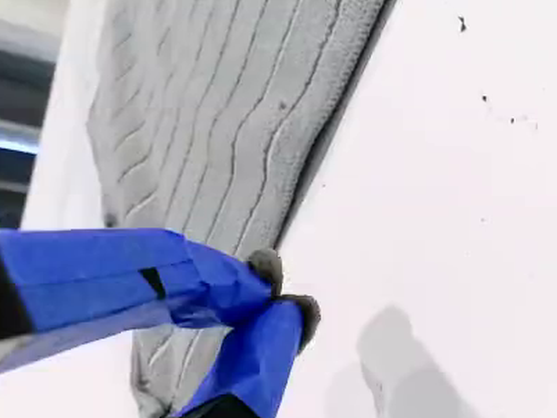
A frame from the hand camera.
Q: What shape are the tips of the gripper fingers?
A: Rounded, like small knobs
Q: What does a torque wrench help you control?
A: A torque wrench helps you control how tightly a bolt or nut is turned.
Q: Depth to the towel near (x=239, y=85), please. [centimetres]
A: 22.4 cm.
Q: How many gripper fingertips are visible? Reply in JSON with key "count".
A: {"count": 2}
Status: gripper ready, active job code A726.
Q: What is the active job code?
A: The active job code is A726.
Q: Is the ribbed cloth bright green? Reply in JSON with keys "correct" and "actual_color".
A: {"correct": false, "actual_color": "grey"}
